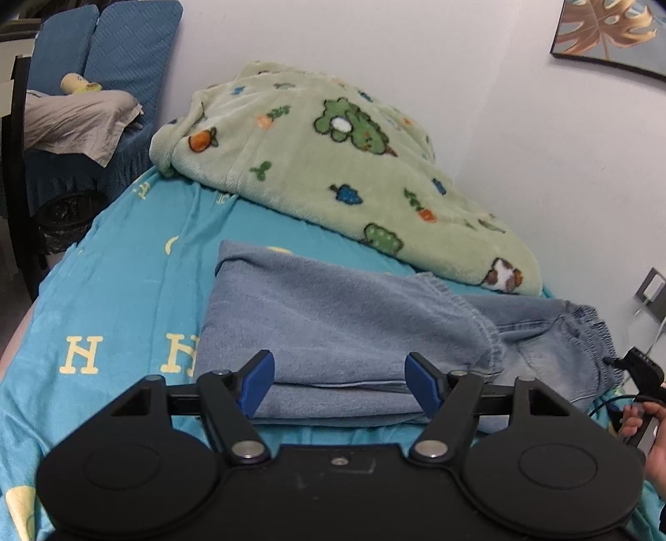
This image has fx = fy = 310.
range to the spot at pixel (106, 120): 48.0 centimetres
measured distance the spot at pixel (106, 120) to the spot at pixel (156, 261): 50.0 centimetres
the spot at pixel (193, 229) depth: 39.2 centimetres
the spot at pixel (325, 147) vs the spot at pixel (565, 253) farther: the spot at pixel (565, 253)
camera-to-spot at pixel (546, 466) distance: 4.6 centimetres
